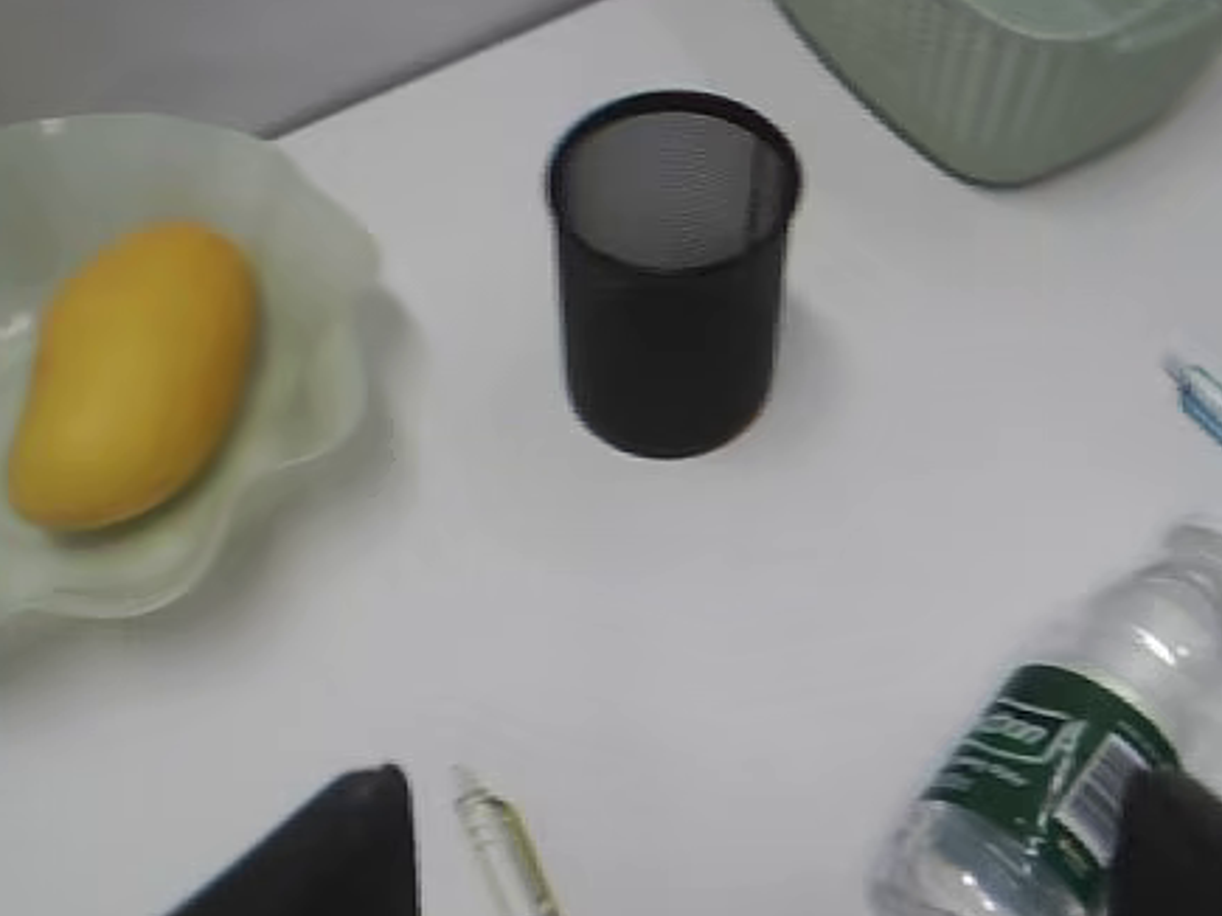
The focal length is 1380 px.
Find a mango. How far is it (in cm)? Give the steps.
Location: (144, 352)
Opposite edges: (102, 526), (173, 222)
Size in pixels = √((173 - 102)² + (526 - 222)²) = 312 px
True size ≈ 10.8 cm
Depth = focal length × true size / size in pixels = 1380 × 10.8 / 312 = 47.8 cm
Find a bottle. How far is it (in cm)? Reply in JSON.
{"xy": [993, 869], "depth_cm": 36.5}
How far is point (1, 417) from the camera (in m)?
0.49
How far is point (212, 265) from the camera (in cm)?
47.4
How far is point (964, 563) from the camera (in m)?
0.47
